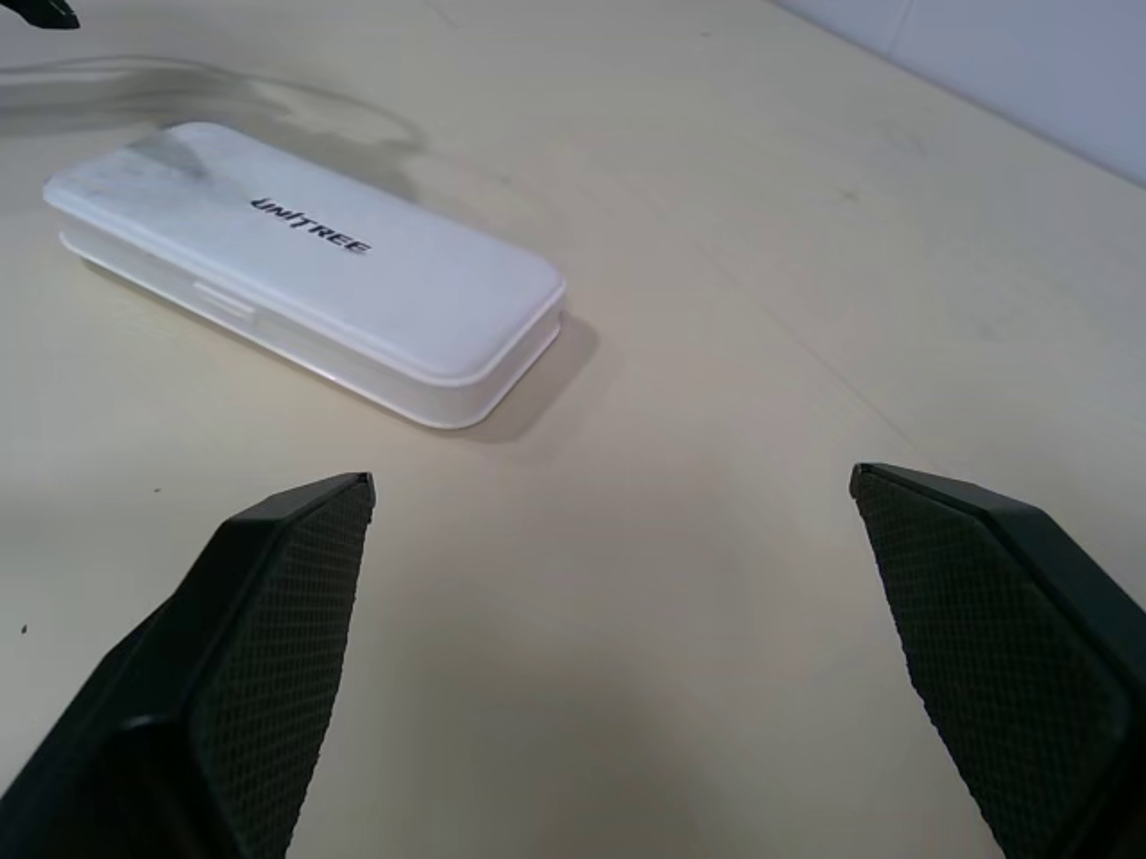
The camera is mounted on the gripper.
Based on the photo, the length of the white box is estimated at 170 mm.
